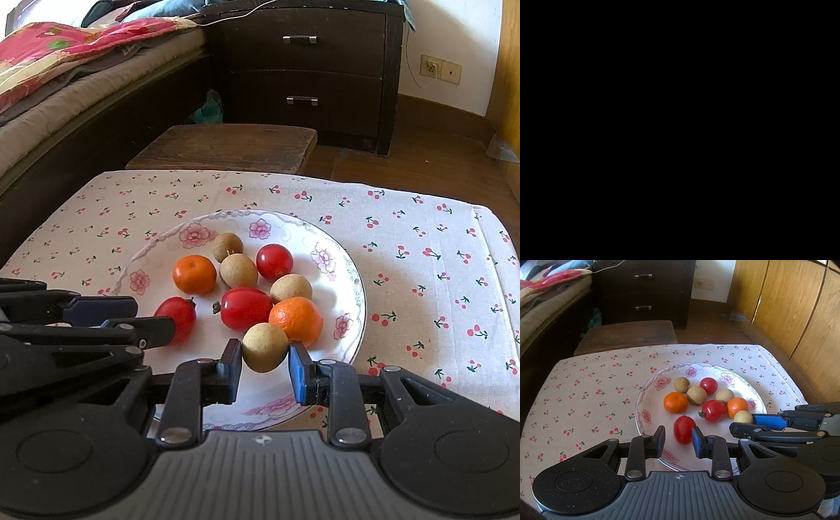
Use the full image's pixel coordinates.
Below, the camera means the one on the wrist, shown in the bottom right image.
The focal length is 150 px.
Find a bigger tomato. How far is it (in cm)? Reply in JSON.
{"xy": [713, 410], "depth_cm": 19.2}
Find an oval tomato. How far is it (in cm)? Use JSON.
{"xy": [683, 429], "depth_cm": 16.5}
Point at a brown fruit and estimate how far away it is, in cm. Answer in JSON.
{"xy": [743, 417], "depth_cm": 16.7}
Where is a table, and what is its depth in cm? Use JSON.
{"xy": [580, 384], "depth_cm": 24.0}
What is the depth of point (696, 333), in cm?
88.4
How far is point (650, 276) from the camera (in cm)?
59.0
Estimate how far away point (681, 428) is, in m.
0.17
